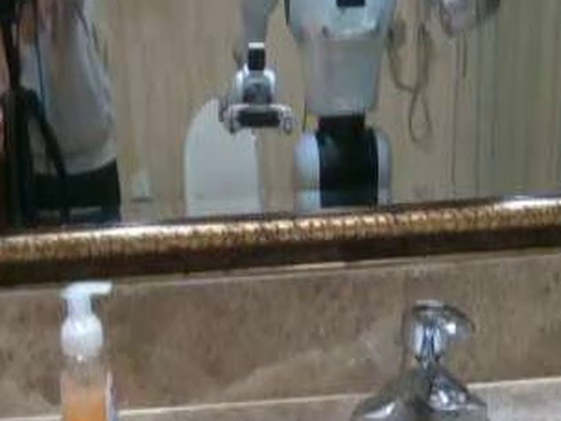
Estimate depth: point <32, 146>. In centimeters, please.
Roughly 152.5 cm.
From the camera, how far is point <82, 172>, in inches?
Roughly 61.9 in.
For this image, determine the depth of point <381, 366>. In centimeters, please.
Roughly 70.3 cm.
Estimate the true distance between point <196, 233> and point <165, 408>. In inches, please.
Roughly 6.6 in.
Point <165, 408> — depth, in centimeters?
Roughly 68.6 cm.
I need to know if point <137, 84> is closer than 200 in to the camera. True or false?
True.
